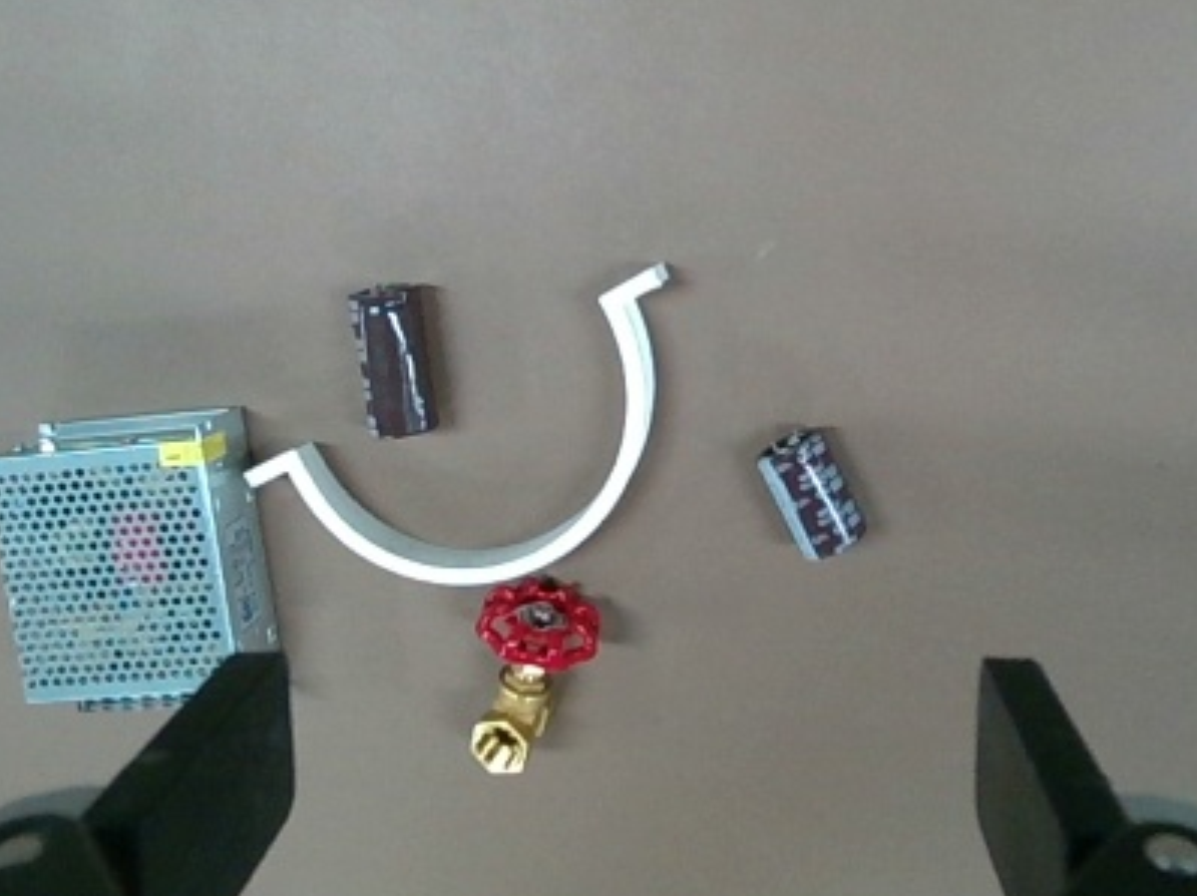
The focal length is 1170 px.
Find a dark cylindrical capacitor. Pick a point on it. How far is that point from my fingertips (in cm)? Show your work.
Where the fingertips would meet: pixel (634, 721), depth ~ 16.4 cm
Dark cylindrical capacitor: pixel (807, 485), depth ~ 46.6 cm
Ahead = object depth - fingertip depth = 46.6 - 16.4 = 30.2 cm
Right of the fingertips ~ 5.0 cm
Down from the fingertips ~ 2.0 cm
Total distance = sqrt(ahead**2 + right**2 + down**2) = sqrt(30.2**2 + 5.0**2 + 2.0**2) = 30.7 cm
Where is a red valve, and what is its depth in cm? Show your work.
Pixel: (539, 626)
Opposite edges: (483, 611), (597, 635)
Size in the image = sqrt((597 - 483)**2 + (635 - 611)**2) = 116 px
True size ~ 4.8 cm
Distance = focal length * true size / size in the image = 1170 * 4.8 / 116 = 48.4 cm
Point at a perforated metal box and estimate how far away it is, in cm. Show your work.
Pixel: (127, 524)
Opposite edges: (108, 418), (154, 706)
Size in the image = sqrt((154 - 108)**2 + (706 - 418)**2) = 292 px
True size ~ 12.6 cm
Distance = focal length * true size / size in the image = 1170 * 12.6 / 292 = 50.5 cm
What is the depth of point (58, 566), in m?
0.49
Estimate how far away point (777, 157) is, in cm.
47.9
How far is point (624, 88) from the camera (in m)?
0.48
